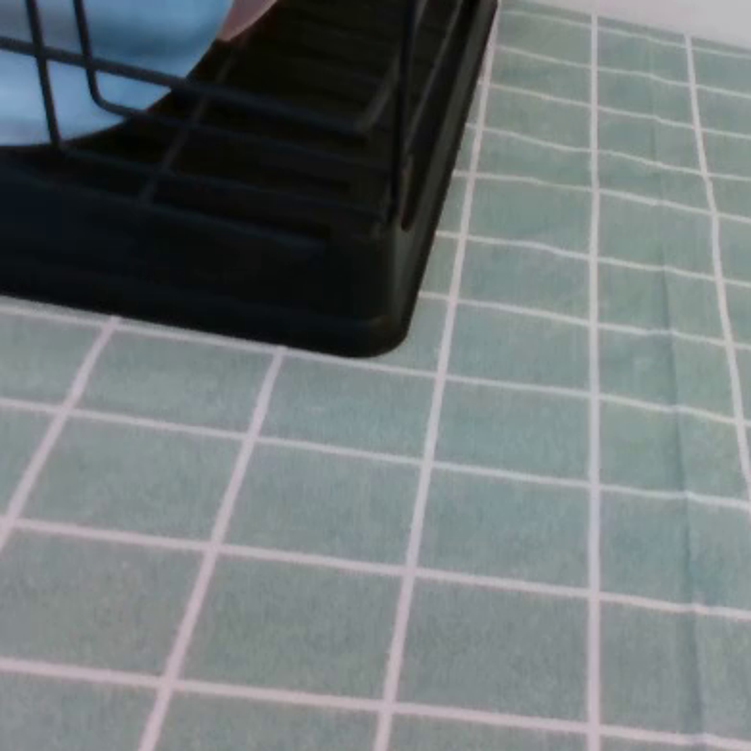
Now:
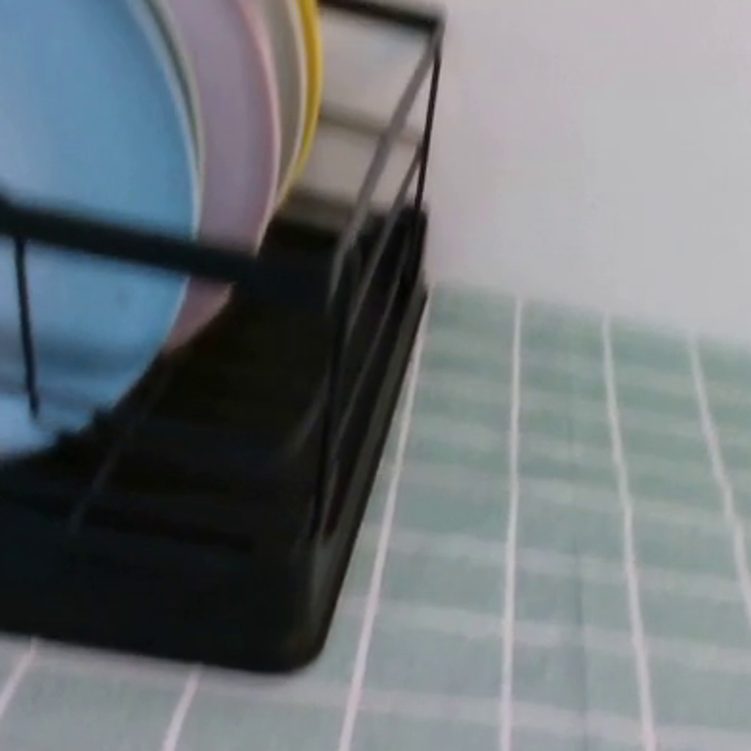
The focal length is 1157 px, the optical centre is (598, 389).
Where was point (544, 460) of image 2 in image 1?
[625, 168]
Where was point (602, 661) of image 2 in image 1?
[691, 356]
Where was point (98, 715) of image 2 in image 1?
[185, 382]
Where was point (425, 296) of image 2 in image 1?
[494, 6]
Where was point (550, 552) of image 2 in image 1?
[635, 255]
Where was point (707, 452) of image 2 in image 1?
out of view
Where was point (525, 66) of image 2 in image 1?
out of view
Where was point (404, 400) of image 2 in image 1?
[478, 109]
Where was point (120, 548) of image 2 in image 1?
[195, 215]
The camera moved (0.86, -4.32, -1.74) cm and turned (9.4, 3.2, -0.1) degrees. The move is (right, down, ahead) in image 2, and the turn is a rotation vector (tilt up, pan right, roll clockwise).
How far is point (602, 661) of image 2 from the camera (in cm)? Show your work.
In image 1: (691, 356)
Lens distortion: small
Without the rotation = (691, 356) rotated by (-9.4, -3.2, 0.1) degrees = (626, 547)
Parallax in y = 547 - 661 = -114 px
Pixels from centre = 547 - 389 = 158 px
Depth = (focal length * move down - pixels from centre * move ahead) / parallax = (1157 * (-4.32) - 158 * (-1.74)) / (-114) = (-4998.24 - (-274.92)) / (-114) = -4723.32 / (-114) = 41.4 cm
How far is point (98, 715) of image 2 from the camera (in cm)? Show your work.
In image 1: (185, 382)
Lens distortion: small
Without the rotation = (185, 382) rotated by (-9.4, -3.2, 0.1) degrees = (104, 575)
Parallax in y = 575 - 715 = -140 px
Pixels from centre = 575 - 389 = 186 px
Depth = (focal length * move down - pixels from centre * move ahead) / parallax = (1157 * (-4.32) - 186 * (-1.74)) / (-140) = (-4998.24 - (-323.64)) / (-140) = -4674.6 / (-140) = 33.4 cm
